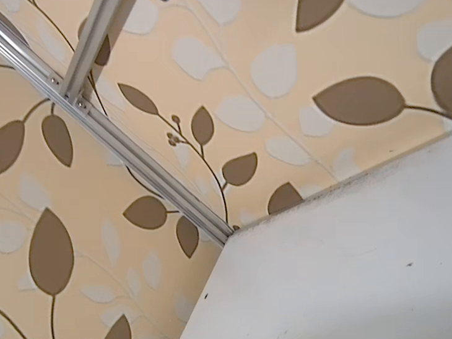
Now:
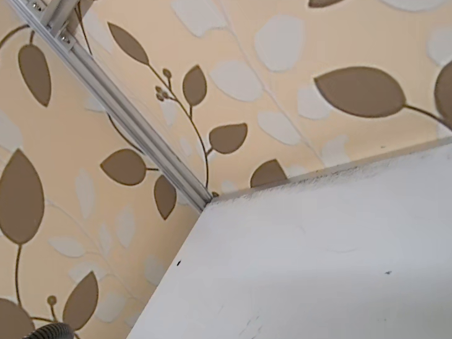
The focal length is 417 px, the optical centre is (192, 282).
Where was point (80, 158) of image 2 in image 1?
[103, 209]
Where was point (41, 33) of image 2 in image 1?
[60, 103]
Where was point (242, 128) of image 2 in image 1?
[252, 158]
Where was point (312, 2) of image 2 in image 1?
[299, 27]
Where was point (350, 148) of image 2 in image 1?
[359, 158]
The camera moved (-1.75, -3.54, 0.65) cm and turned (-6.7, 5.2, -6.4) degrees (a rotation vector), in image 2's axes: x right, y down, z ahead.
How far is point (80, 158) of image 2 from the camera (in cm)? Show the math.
Same point in image 1: (103, 209)
Lens distortion: small, but non-square pixels can throw off triangulation
Depth ≈ 79.2 cm
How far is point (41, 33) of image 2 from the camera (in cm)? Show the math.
Same point in image 1: (60, 103)
Lens distortion: small, but non-square pixels can throw off triangulation
Depth ≈ 73.7 cm
